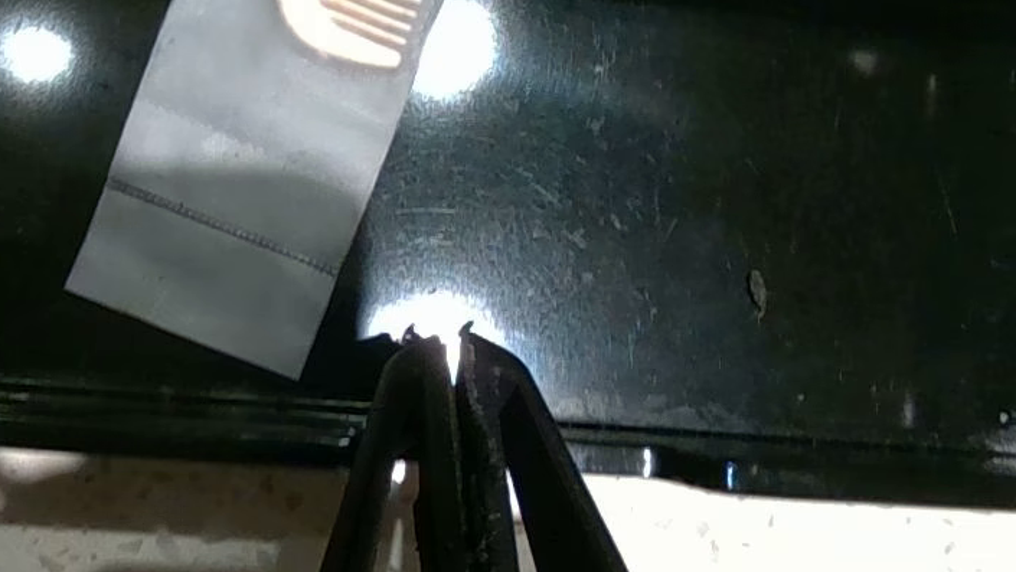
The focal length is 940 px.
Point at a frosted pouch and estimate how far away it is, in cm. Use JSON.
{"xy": [274, 91], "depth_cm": 16.0}
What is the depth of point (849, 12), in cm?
16.2
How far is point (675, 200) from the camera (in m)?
0.164
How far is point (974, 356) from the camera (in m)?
0.166
